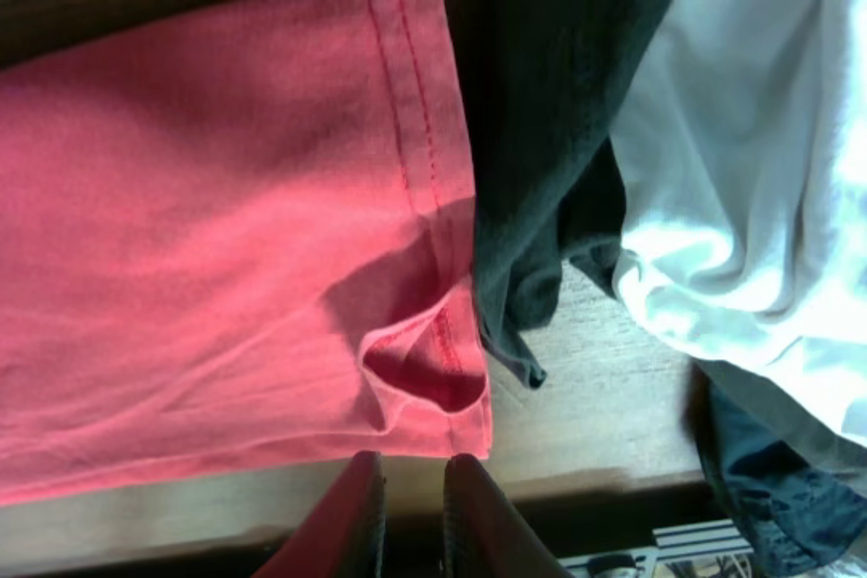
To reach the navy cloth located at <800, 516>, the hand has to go right.
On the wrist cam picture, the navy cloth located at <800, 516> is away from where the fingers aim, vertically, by 11.1 cm down.
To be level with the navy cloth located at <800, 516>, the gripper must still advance 9.0 cm.
